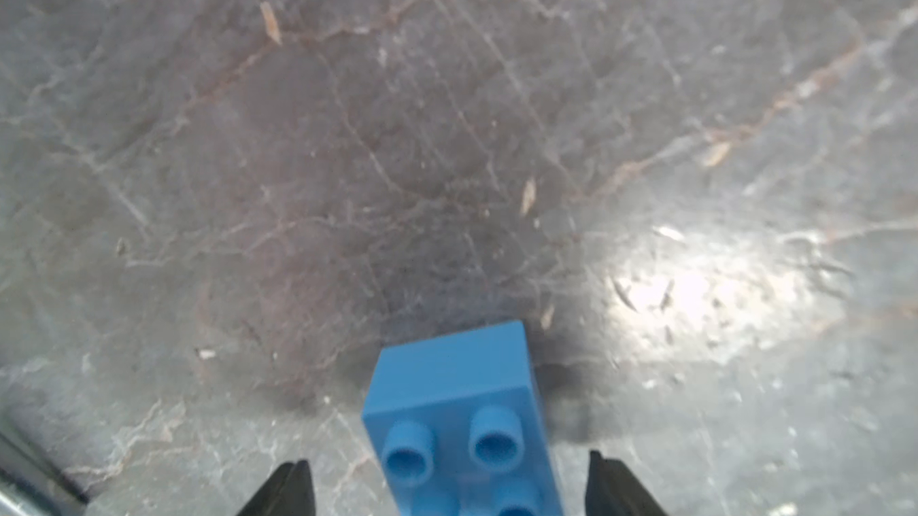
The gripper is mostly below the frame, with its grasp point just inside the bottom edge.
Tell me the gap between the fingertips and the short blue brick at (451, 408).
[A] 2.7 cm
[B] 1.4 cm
A

